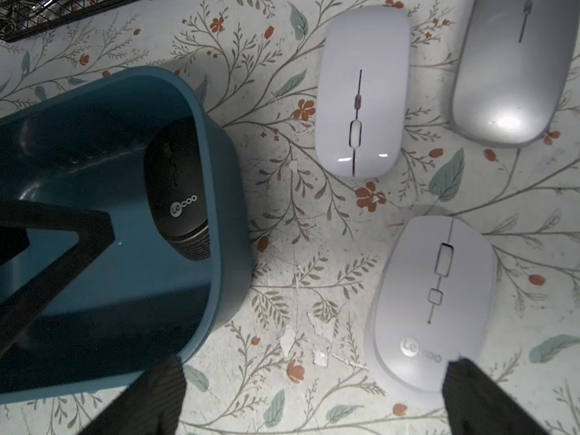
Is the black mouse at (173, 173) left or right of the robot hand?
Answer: left
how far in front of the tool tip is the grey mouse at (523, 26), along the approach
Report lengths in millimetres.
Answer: 142 mm
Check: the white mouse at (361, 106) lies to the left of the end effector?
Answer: no
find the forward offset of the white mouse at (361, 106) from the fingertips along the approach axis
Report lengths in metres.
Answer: 0.141 m
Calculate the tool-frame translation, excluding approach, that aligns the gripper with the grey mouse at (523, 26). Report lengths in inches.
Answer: right by 4.6 in and up by 3.4 in
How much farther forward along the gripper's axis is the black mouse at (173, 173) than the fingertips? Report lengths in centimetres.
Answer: 13.4 cm
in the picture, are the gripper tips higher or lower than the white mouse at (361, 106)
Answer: lower
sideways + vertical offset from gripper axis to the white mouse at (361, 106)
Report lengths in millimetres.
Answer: right by 25 mm and up by 43 mm
